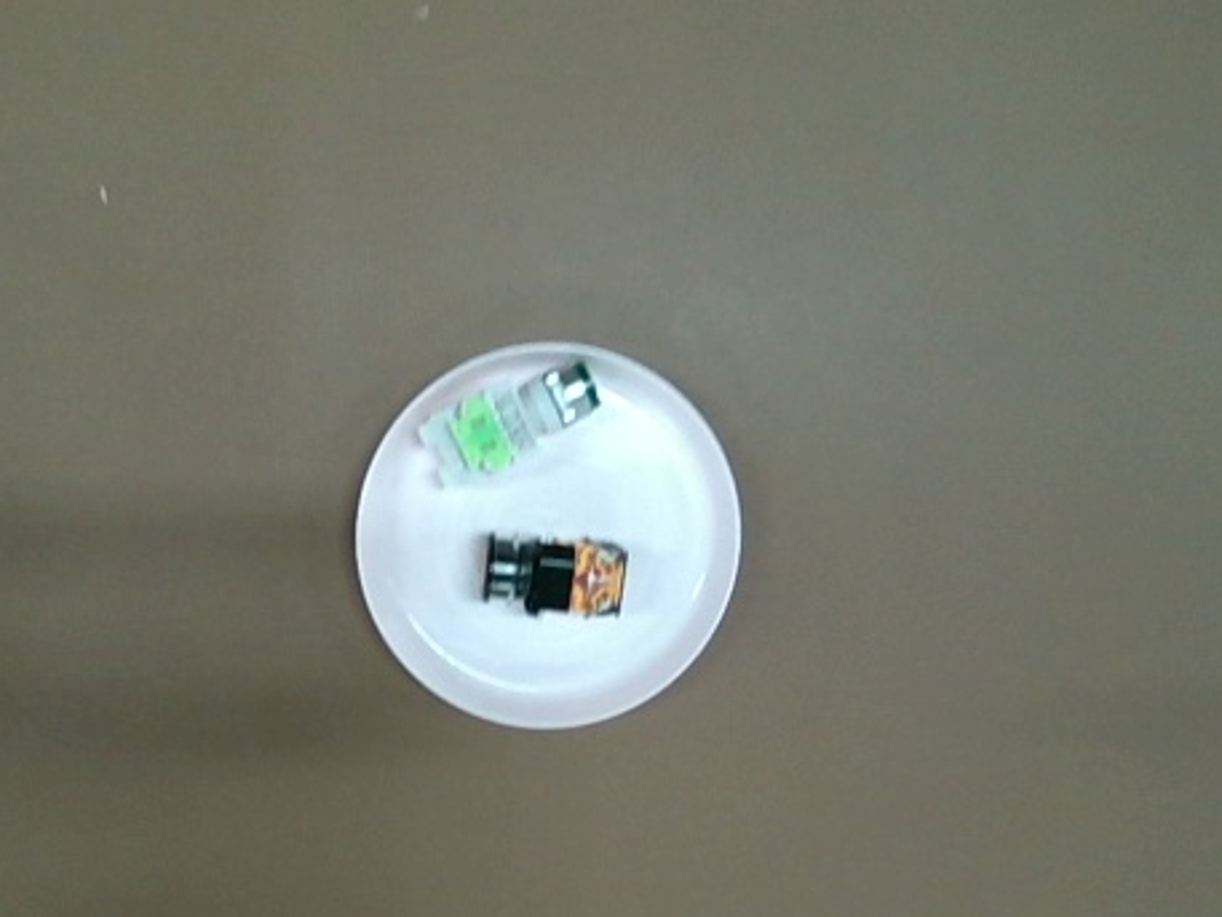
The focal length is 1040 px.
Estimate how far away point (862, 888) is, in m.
0.56
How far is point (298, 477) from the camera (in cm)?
50.1
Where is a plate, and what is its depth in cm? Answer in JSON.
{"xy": [637, 477], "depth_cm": 50.2}
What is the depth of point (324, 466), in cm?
50.0
